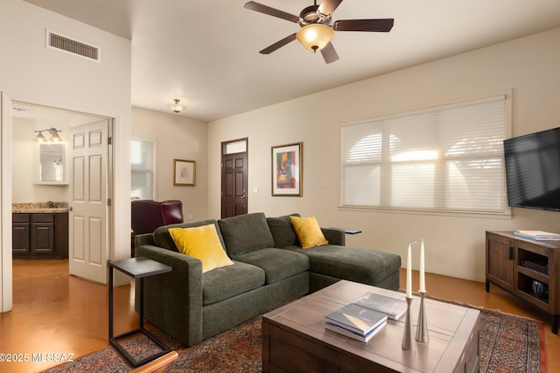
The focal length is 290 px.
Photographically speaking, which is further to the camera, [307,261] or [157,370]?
[307,261]

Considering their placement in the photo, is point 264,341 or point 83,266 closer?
point 264,341

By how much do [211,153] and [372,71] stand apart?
14.7ft

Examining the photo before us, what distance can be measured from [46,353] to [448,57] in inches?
204

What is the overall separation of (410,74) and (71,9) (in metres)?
4.19

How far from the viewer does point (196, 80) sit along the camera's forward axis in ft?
15.5

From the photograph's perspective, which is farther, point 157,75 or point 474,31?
point 157,75

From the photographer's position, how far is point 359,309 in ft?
5.59

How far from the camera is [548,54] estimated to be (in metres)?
3.19

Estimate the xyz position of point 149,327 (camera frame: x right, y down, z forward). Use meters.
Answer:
(-1.12, 1.21, 2.46)

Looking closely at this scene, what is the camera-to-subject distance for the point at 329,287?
7.22ft

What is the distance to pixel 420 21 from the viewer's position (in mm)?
3013

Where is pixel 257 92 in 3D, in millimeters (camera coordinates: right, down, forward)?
(-405, -1726, 5246)

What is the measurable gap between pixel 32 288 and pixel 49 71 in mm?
2484

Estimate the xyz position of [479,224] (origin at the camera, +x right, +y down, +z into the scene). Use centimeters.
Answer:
(252, 47, 362)

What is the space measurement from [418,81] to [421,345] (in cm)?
373

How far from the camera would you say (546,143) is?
283cm

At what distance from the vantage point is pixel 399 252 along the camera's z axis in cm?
425

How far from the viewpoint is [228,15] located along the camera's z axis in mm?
2943

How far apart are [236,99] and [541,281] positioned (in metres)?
5.11

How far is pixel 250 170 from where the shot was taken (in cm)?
642

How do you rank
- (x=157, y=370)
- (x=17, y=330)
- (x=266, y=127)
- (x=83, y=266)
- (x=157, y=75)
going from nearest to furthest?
(x=157, y=370) < (x=17, y=330) < (x=83, y=266) < (x=157, y=75) < (x=266, y=127)

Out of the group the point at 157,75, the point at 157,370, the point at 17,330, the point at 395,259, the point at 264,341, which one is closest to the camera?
the point at 157,370
